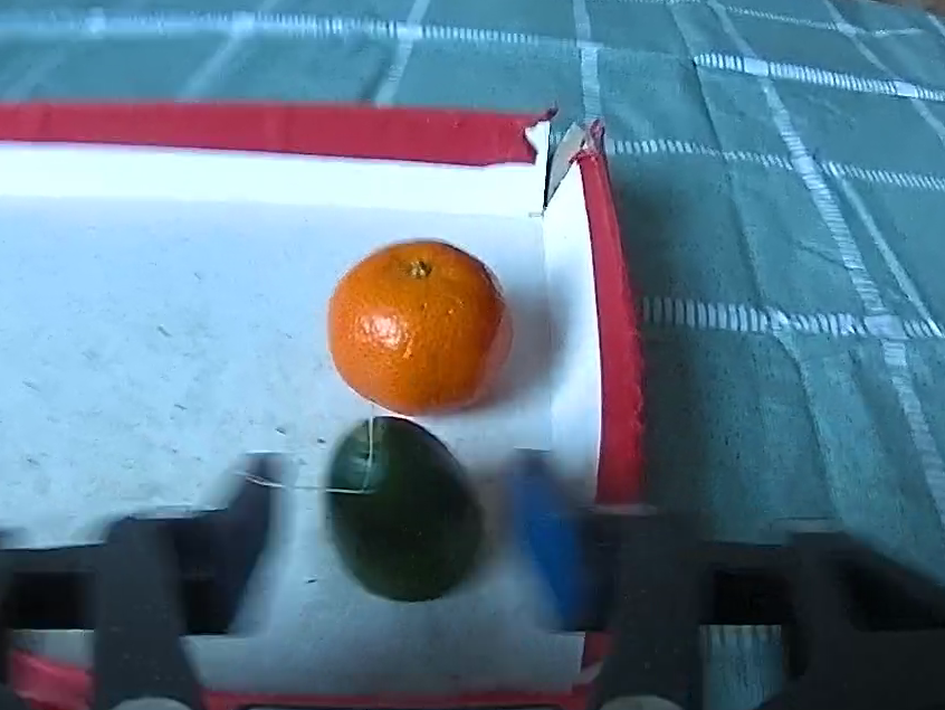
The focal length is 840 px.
Is the orange at (416, 318) too wide for fingers limited to a 2.7 in opening? Return a boolean. false
On the screen, to get to the tray at (37, 322), which vertical direction does the dark green fruit at (403, 514) need to take? up
When the orange at (416, 318) is moved to the tray at (37, 322), does it go right or left in the photo? left
With the dark green fruit at (403, 514) as the destination, does the tray at (37, 322) travel closer to the camera or farther from the camera? closer
